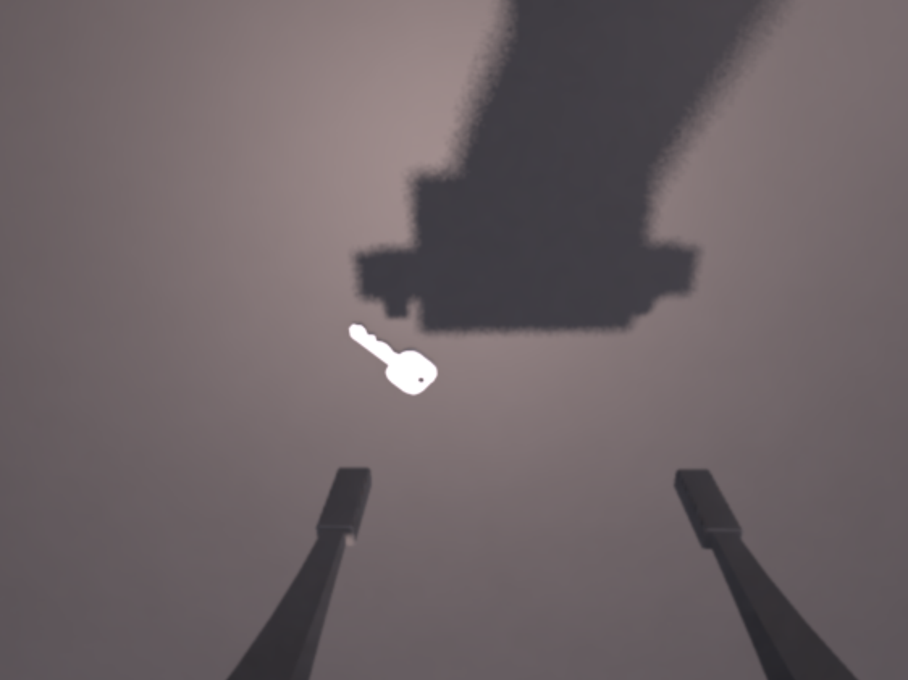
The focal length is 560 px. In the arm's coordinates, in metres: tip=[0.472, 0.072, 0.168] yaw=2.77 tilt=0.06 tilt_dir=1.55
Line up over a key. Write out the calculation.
Key: at (399, 364)
Spot straight below the gripper: (506, 331)
Error right in the picture ≈ -0.051 m
Error up in the picture ≈ -0.016 m
Picture right, in the arm's axes = (cos(yaw), sin(yaw)) = (cos(2.77), sin(2.77)) = (-0.932, 0.363)
Picture up, in the arm's axes = (-sin(yaw), cos(yaw)) = (-0.363, -0.932)
Move = error right × picture right + error up × picture up = -0.051 × (-0.932, 0.363) + (-0.016) × (-0.363, -0.932) = (0.053, -0.004) m
Target = tip + move = (0.472, 0.072) + (0.053, -0.004) = (0.525, 0.068) m
Length of the move = √(0.053² + (-0.004)²) = 0.053 m
Already lined up (within 0.02 m)? 0.053 ≥ 0.02, so no
